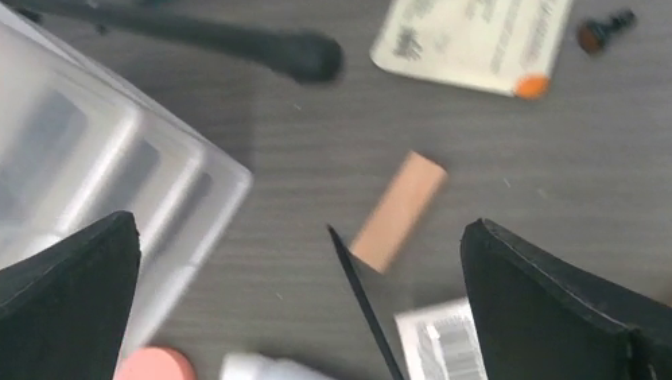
**Question:** Please report the distance between the lens and the surface at (353, 344). Use centimeters.
**Answer:** about 36.9 cm

**Question:** Please report the distance between the lens and the surface at (609, 86). Use centimeters.
**Answer:** about 35.5 cm

**Question:** Please report the distance between the lens and the surface at (435, 364). Use centimeters.
**Answer:** about 30.6 cm

**Question:** Please report the distance between the lens and the surface at (315, 348). Use centimeters.
**Answer:** about 37.5 cm

**Question:** Please report the distance between the lens and the surface at (570, 3). Use centimeters.
**Answer:** about 36.9 cm

